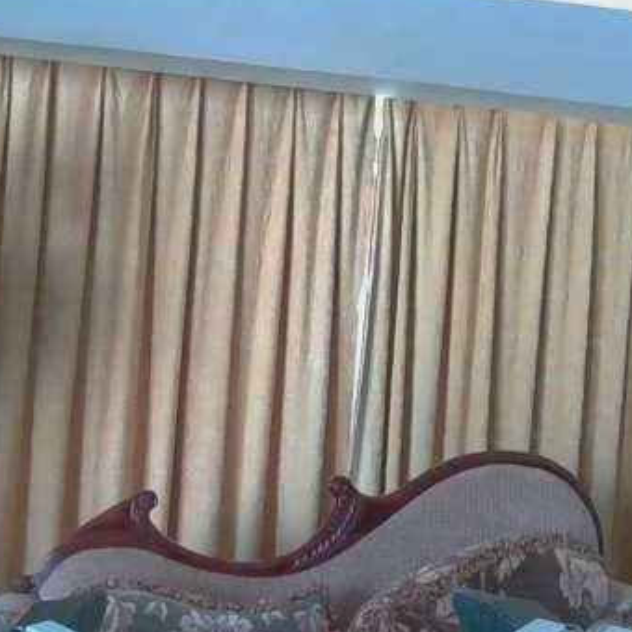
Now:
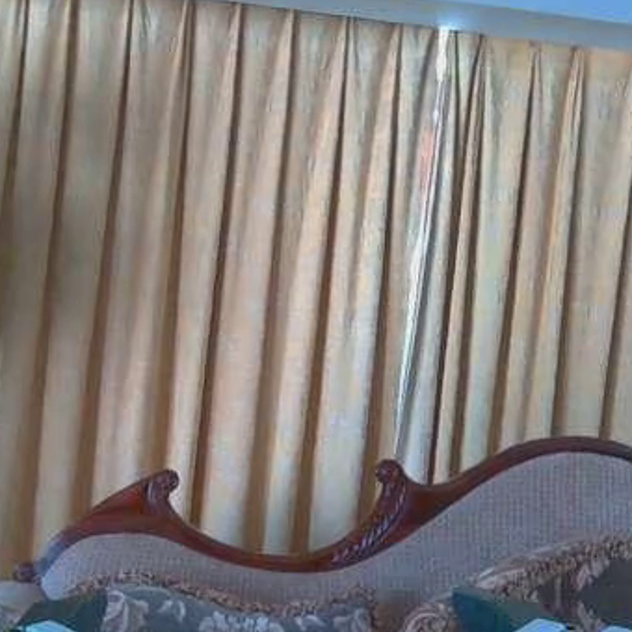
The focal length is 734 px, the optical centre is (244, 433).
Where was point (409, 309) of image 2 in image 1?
[358, 342]
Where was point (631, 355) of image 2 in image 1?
[554, 378]
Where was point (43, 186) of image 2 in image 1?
[28, 241]
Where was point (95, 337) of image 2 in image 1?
[78, 374]
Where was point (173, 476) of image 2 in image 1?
[152, 496]
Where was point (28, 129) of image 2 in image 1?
[14, 191]
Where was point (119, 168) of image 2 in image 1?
[96, 223]
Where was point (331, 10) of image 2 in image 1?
[280, 82]
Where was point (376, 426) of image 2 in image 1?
[332, 446]
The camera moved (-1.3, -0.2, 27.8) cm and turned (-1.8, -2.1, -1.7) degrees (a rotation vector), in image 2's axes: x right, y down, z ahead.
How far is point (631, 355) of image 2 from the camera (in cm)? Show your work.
Match in image 1: (554, 378)
Lens distortion: small
Corrected for the turn = (554, 378) rotated by (1.8, 2.1, 1.7) degrees = (589, 363)
Shift in x = 589 − 631 = -42 px
Pixels from centre = 589 − 244 = 345 px
Depth = (focal length × move right − pixels from centre × move ahead) ÷ shift = (734 × (-1.3) − 345 × 27.8) ÷ (-42) = (-954.2 − 9591) ÷ (-42) = -10545.2 ÷ (-42) = 251.1 cm
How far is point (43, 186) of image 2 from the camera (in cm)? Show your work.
Match in image 1: (28, 241)
Lens distortion: small
Corrected for the turn = (28, 241) rotated by (1.8, 2.1, 1.7) degrees = (61, 212)
Shift in y = 212 − 186 = 26 px
Pixels from centre = 212 − 433 = -221 px
Depth = (focal length × move down − pixels from centre × move ahead) ÷ shift = (734 × (-0.2) − (-221) × 27.8) ÷ 26 = (-146.8 − (-6143.8)) ÷ 26 = 5997 ÷ 26 = 230.7 cm
